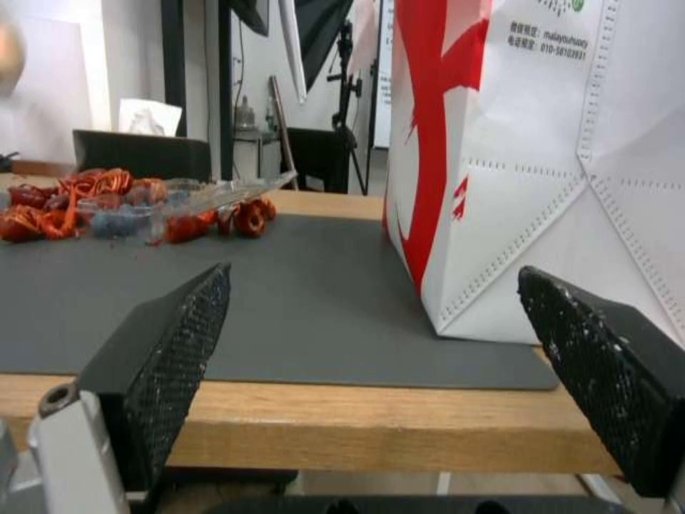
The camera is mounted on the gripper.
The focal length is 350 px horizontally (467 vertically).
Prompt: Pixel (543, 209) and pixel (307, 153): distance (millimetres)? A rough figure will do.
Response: 2521 mm or so.

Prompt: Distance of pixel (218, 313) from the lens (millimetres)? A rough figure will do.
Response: It's about 112 mm away.

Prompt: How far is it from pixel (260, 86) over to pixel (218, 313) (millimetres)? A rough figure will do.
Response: About 2758 mm apart.

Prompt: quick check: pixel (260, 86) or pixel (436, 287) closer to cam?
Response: Pretty sure it's pixel (436, 287).

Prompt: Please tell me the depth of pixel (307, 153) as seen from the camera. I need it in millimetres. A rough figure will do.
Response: I'd estimate 2661 mm.

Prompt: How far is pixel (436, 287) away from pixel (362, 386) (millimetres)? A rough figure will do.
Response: Roughly 86 mm.

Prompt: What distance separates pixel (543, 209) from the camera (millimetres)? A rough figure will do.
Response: Roughly 243 mm from the viewpoint.

